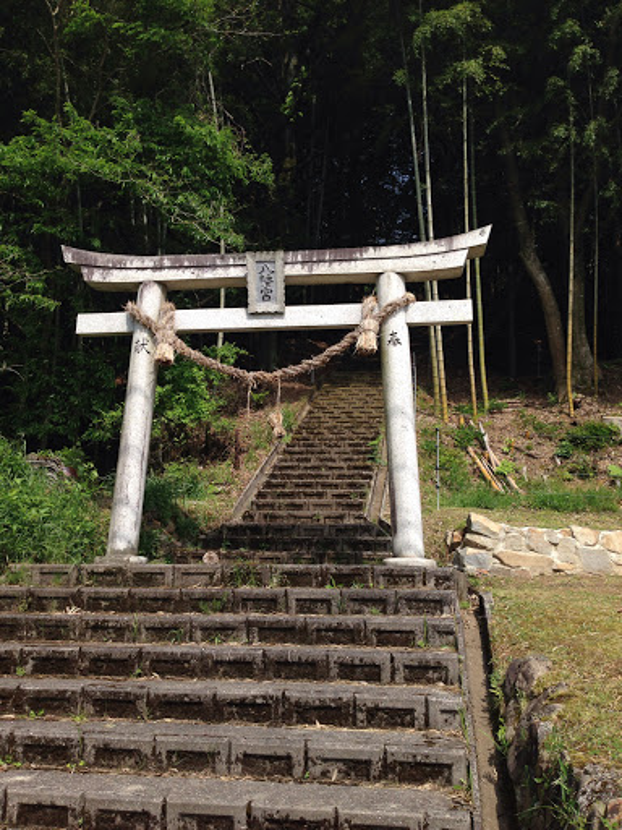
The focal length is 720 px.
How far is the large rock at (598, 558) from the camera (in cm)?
742.2
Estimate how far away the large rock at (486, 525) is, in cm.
731.6
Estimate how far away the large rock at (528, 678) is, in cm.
391.0
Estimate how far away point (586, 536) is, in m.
7.490
